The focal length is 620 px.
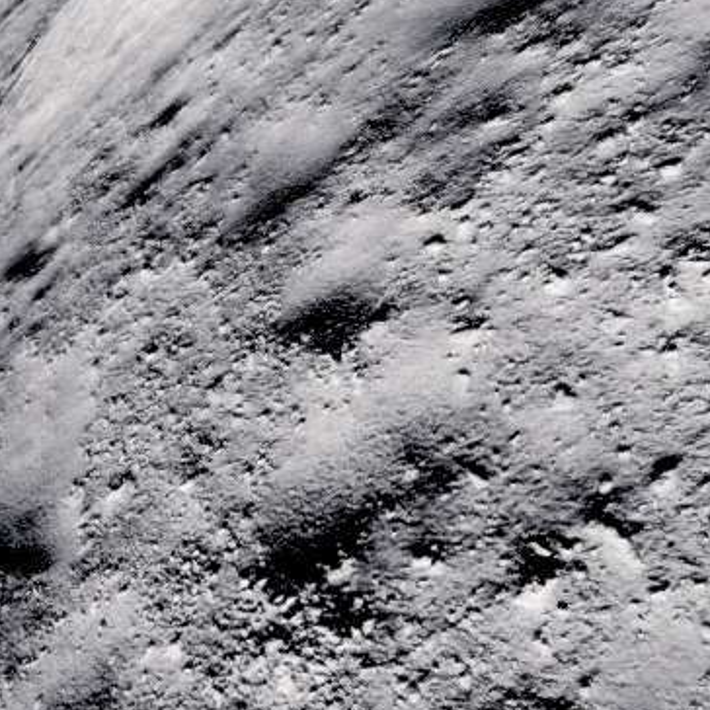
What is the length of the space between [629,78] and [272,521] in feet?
7.46

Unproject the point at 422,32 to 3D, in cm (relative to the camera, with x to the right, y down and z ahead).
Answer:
(40, -188, 365)

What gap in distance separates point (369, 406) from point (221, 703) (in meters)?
1.19

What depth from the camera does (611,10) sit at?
272cm

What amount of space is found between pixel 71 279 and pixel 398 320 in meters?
3.81

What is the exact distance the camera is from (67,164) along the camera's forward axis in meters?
7.62

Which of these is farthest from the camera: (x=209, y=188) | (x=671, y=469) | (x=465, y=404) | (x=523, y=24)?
(x=209, y=188)

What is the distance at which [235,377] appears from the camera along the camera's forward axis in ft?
10.3

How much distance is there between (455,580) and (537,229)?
4.37ft

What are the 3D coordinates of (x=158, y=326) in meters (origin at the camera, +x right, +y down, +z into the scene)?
(-1.20, -0.17, 3.87)

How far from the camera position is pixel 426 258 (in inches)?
106

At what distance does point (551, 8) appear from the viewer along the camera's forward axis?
9.81 ft

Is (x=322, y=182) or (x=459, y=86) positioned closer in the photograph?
(x=459, y=86)

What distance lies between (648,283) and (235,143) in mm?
3369

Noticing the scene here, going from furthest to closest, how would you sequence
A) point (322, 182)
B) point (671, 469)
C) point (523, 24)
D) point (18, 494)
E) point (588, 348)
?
point (18, 494) > point (322, 182) > point (523, 24) > point (588, 348) > point (671, 469)

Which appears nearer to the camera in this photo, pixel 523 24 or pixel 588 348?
pixel 588 348

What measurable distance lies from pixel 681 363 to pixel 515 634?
0.91m

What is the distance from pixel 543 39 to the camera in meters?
2.92

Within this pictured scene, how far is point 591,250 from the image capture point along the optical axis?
7.18 ft

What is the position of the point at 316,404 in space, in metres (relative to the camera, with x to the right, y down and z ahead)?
(-0.16, 0.21, 2.67)

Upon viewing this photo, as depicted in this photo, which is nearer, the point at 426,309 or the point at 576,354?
the point at 576,354

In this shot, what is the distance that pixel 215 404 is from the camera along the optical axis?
312 cm

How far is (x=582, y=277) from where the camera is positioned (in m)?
2.16
